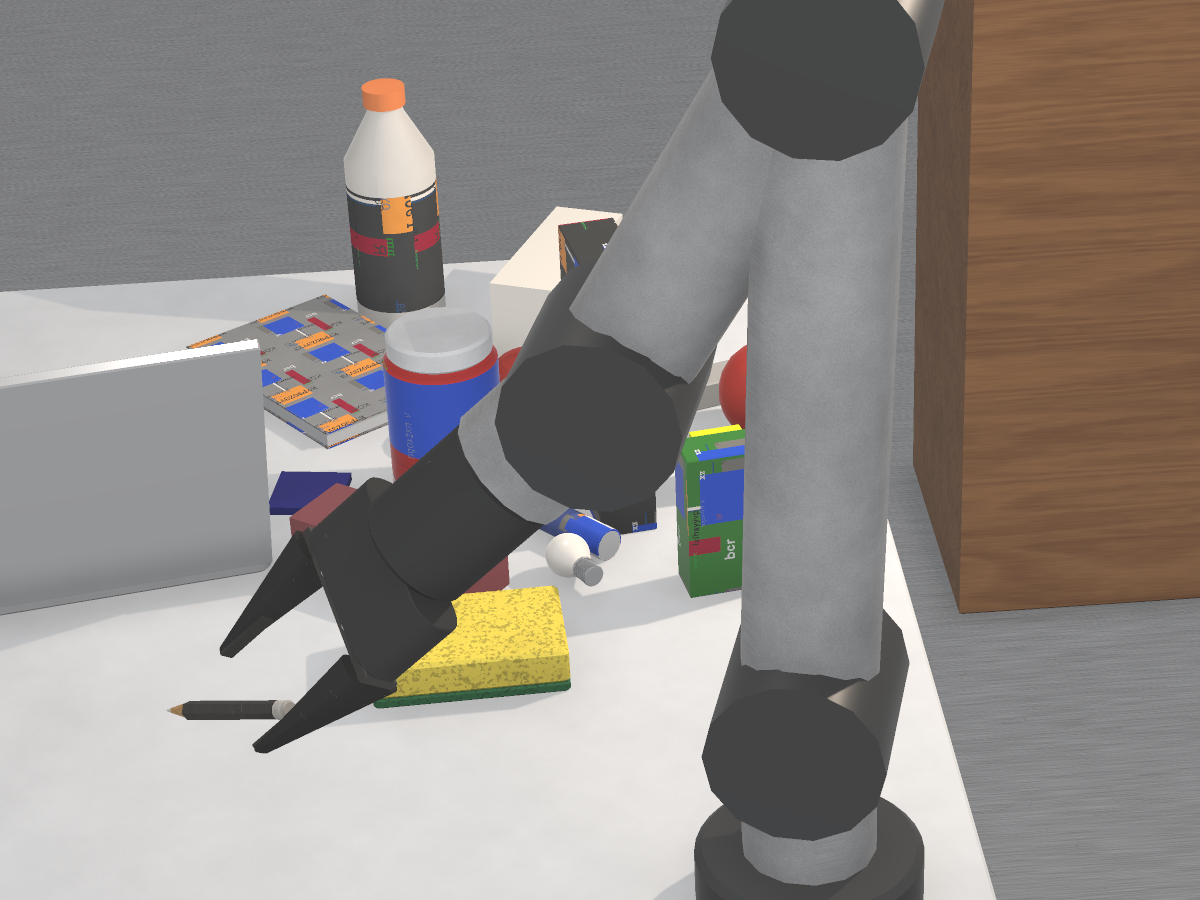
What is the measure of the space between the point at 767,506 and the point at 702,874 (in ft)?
0.723

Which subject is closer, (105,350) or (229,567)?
(229,567)

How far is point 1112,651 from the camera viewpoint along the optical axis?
310.9 centimetres

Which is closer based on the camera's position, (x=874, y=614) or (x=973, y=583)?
(x=874, y=614)

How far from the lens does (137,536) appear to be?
5.520 feet

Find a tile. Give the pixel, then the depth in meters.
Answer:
[302, 489], 1.818 meters

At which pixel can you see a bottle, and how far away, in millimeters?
(393,210), 1975 millimeters

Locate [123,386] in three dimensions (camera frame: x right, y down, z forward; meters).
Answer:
(-0.267, -0.036, 1.571)

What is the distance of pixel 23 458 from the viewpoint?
5.246 ft

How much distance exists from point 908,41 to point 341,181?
3.229m

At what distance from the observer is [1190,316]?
9.885 feet

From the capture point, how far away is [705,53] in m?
4.726

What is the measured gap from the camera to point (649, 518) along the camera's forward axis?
5.774 feet

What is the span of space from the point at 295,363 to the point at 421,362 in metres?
0.245

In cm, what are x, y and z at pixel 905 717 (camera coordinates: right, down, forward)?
(17.2, 15.1, 157.6)

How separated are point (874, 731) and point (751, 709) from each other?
0.059 m

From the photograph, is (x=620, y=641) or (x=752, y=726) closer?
(x=752, y=726)

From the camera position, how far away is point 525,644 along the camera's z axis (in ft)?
5.274

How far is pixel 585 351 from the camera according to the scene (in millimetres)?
1283
